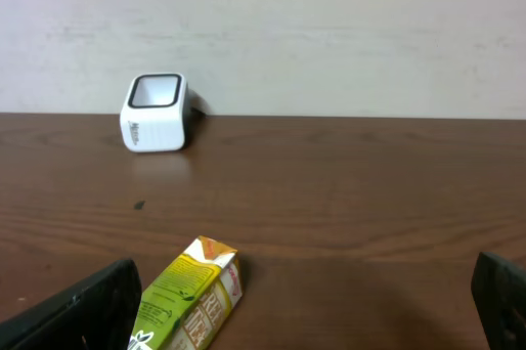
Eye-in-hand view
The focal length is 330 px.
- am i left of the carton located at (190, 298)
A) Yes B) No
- B) No
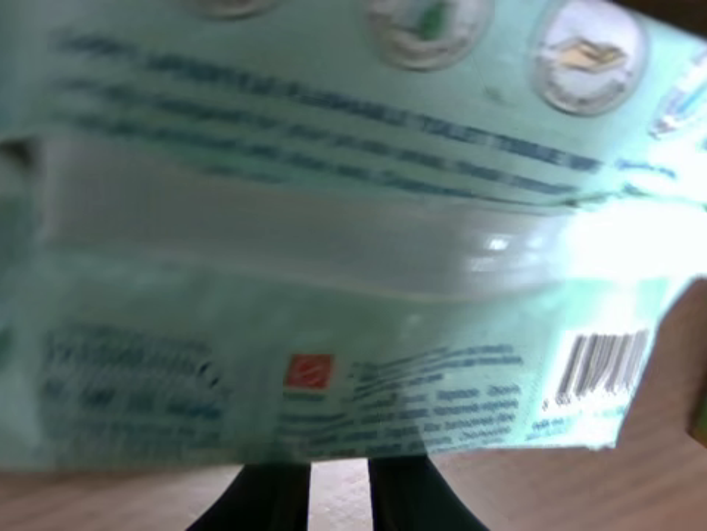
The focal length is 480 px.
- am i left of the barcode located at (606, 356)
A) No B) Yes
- B) Yes
